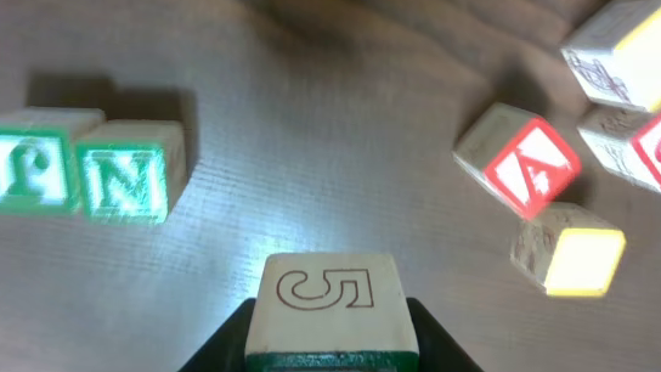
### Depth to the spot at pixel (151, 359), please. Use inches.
Around 7.7 in.

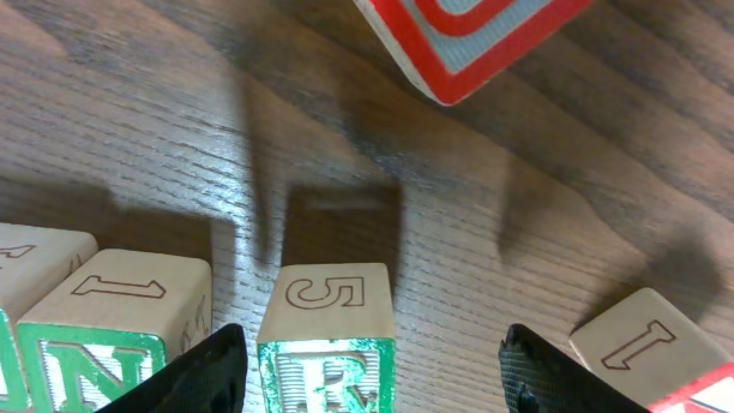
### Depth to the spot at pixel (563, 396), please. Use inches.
Around 2.6 in.

